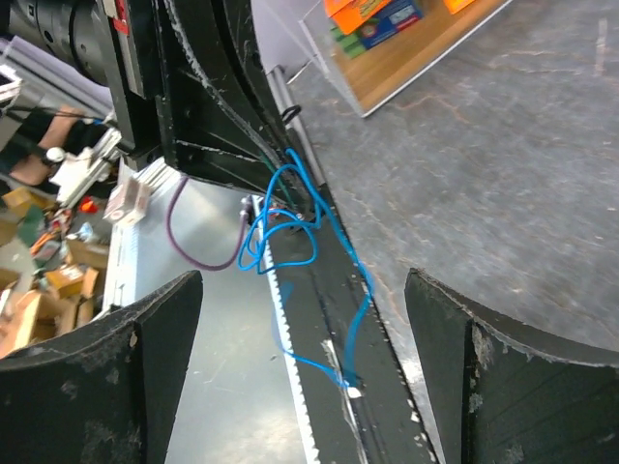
Input: Distance from camera: which is greater, the surface at (325, 435) or the surface at (366, 27)?
Output: surface at (366, 27)
Input: What's the as-the-crow-flies distance from the surface at (604, 147) to the surface at (325, 435)? I need it in mm. Digits only.
Output: 368
Input: Distance between the surface at (79, 275) and the surface at (366, 27) please
I need it in mm. Digits only.
Output: 2497
